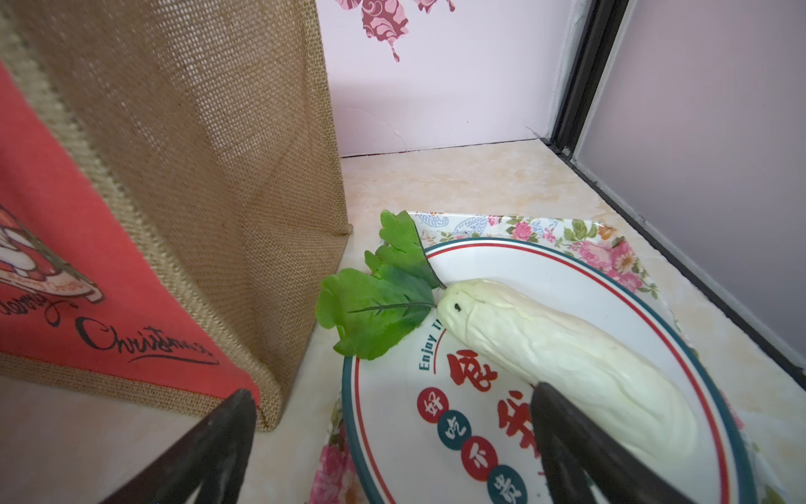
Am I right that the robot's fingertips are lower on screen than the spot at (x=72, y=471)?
Nope.

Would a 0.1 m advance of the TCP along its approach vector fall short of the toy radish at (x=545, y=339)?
nope

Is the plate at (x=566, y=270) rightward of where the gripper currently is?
yep

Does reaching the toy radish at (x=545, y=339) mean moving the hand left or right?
To reach the toy radish at (x=545, y=339), the hand has to go right.

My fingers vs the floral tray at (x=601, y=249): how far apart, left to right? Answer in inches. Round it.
Relative to the jaws, the side-to-side position of the floral tray at (x=601, y=249) is 7 in right.

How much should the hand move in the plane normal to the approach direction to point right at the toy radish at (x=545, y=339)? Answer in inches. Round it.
Aligning the claw with the toy radish at (x=545, y=339) in the gripper's own frame takes 3 in right and 1 in down.

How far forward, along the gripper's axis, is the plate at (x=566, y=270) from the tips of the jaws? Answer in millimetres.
In the gripper's forward direction, the gap from the tips to the plate at (x=566, y=270) measures 131 mm.

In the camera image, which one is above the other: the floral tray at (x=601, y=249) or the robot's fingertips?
The floral tray at (x=601, y=249) appears above the robot's fingertips in the camera image.

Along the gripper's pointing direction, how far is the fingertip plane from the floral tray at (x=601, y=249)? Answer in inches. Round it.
Along the gripper's pointing direction, the floral tray at (x=601, y=249) lies ahead of the fingertips by 7 in.

